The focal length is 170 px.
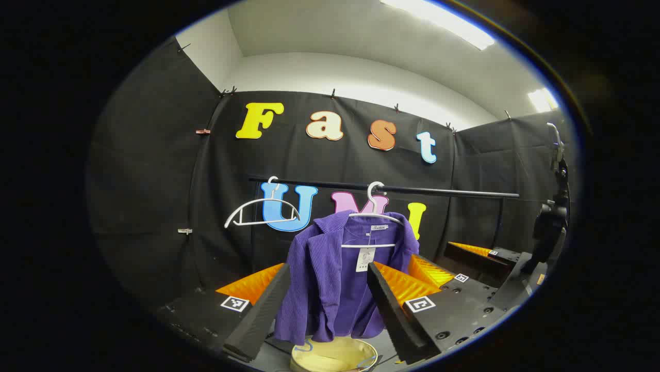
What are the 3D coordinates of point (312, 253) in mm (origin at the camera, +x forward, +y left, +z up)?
(337, 38, -167)

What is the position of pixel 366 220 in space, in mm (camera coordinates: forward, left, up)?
(426, -99, -102)

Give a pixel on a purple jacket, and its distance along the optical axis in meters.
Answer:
[335, 279], 0.342 meters

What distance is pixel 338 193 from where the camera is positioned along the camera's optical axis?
93.3cm

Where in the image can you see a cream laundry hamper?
(335, 356)

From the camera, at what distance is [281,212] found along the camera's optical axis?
91.3cm

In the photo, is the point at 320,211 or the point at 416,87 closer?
the point at 320,211

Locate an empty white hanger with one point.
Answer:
(260, 209)

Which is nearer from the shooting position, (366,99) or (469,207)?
(469,207)

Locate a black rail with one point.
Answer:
[443, 192]

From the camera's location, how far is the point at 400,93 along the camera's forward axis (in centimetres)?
132.0

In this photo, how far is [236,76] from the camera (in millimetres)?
1038

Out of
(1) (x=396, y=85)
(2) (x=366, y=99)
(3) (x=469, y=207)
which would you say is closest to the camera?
(3) (x=469, y=207)

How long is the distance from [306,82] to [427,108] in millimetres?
1225

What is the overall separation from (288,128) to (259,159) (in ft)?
0.944

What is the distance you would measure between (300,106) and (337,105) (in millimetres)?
254

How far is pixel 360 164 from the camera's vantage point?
99.0 centimetres

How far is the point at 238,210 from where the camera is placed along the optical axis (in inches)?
18.48

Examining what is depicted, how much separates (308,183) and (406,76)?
1977 mm

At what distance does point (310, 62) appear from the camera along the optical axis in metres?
1.123

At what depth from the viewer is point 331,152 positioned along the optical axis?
97.5cm
